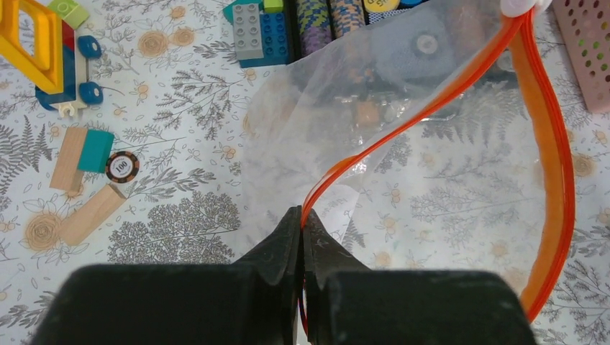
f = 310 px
- What distance is point x=95, y=112 from the camera at? I need it in cm. Answer in JSON.
- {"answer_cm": 38.5}
- From where this photo was taken, how far away is point x=240, y=192? I need it in cm. Answer in JSON.
- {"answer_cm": 36.8}
- From point x=347, y=33, how far is point x=95, y=112? I need it in cm. Answer in JSON.
- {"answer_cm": 32.7}
- Can you tell how far point x=347, y=33 is from the camera? I need it in cm. Answer in JSON.
- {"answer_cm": 36.1}
- I'd like the distance from the camera to point x=141, y=93. I need it in cm. Answer in JSON.
- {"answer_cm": 39.1}
